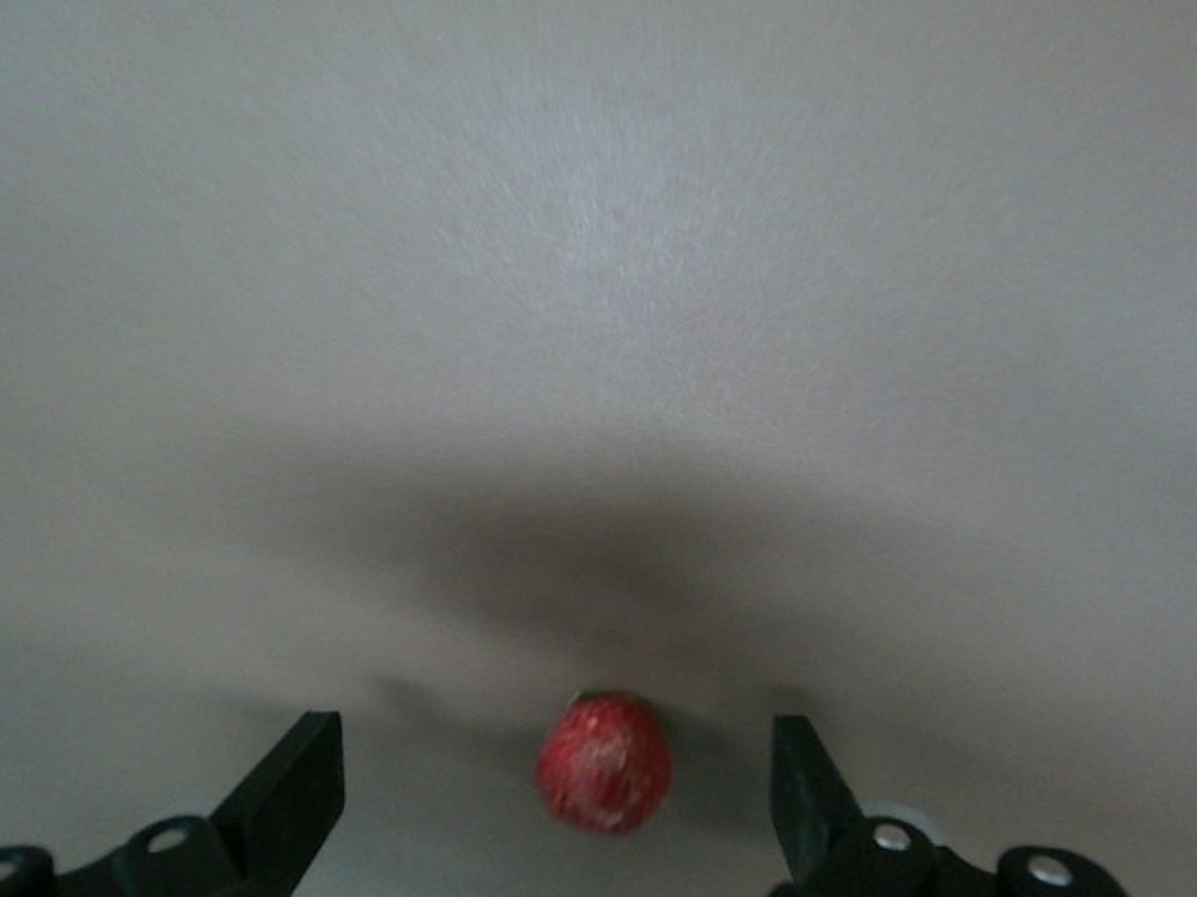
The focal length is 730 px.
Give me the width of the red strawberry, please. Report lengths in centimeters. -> That'd be about 3.1 centimetres.
